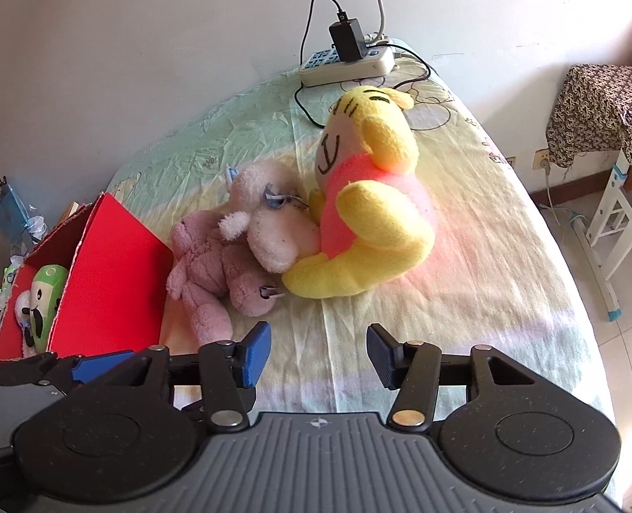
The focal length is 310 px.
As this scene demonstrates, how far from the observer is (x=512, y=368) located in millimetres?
70

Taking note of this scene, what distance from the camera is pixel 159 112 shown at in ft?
1.985

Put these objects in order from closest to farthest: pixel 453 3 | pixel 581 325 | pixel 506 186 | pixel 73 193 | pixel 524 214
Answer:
pixel 581 325 → pixel 524 214 → pixel 506 186 → pixel 453 3 → pixel 73 193

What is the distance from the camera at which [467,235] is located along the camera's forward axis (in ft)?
0.770

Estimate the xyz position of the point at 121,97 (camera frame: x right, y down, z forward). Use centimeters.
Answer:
(-45.6, -36.9, 54.9)

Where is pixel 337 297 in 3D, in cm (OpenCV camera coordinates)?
(1.8, 3.4, 25.3)

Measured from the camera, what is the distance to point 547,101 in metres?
0.598

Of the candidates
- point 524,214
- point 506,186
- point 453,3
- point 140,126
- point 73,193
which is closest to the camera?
point 524,214

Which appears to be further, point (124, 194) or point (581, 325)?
point (124, 194)

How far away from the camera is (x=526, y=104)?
620 millimetres

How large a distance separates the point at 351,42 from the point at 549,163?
82.1 cm

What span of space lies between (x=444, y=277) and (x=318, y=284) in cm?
9.8

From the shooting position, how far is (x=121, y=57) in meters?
0.468

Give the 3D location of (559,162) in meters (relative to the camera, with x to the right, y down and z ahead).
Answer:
(0.748, -0.288, 0.704)

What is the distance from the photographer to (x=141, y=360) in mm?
77

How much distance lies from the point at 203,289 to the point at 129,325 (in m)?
0.094

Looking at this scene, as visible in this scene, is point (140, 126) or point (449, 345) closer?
point (449, 345)

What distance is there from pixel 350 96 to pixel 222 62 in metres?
0.477

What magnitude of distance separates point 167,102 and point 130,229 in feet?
1.468

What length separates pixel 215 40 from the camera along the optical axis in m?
0.493

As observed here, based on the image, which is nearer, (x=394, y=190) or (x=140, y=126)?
(x=394, y=190)

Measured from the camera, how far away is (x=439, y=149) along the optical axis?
11.66 inches

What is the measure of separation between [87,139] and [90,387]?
0.852m
